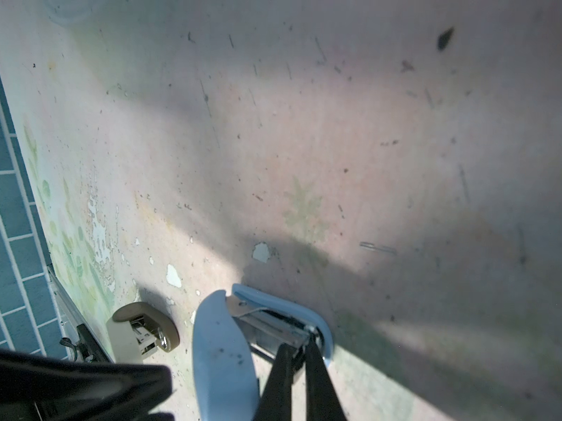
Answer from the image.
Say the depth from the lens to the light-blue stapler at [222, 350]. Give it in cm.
9 centimetres
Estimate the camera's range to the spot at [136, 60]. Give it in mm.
150 millimetres
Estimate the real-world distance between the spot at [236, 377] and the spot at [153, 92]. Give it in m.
0.15 metres
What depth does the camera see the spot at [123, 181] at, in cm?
20 centimetres
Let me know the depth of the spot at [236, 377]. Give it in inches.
3 inches
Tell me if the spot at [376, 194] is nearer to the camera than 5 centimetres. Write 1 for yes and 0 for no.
0
